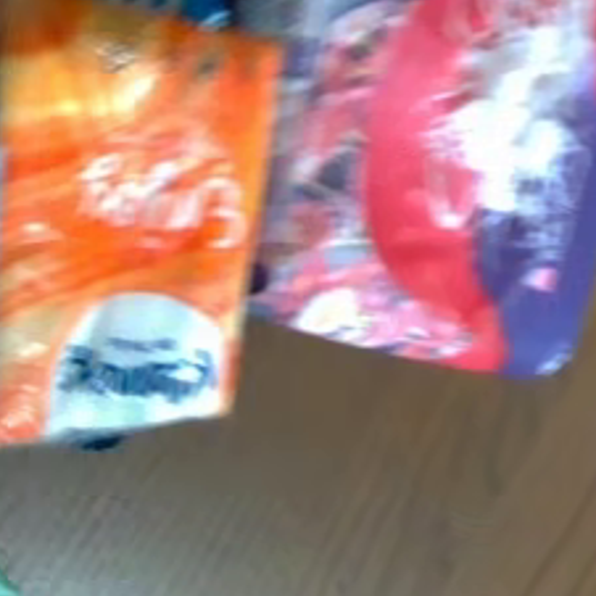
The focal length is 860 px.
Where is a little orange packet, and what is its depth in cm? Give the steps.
Pixel: (106, 98)
Endpoints: (77, 432), (118, 5)
Apparent size = √((118 − 77)² + (432 − 5)²) = 429 px
True size ≈ 7.0 cm
Depth = focal length × true size / apparent size = 860 × 7.0 / 429 = 14.0 cm
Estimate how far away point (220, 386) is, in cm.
16.0
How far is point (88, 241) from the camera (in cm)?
13.9
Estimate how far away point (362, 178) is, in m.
0.183
